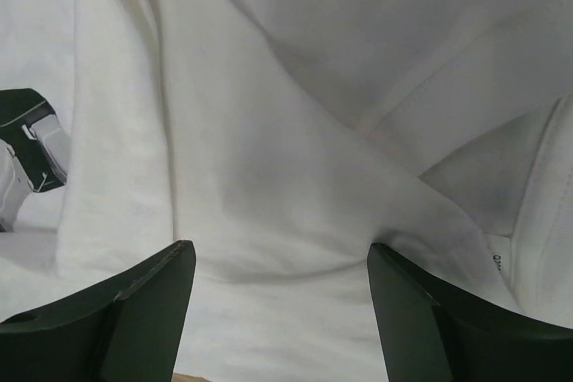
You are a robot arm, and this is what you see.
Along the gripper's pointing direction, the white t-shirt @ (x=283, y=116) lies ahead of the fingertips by 3.0 cm.
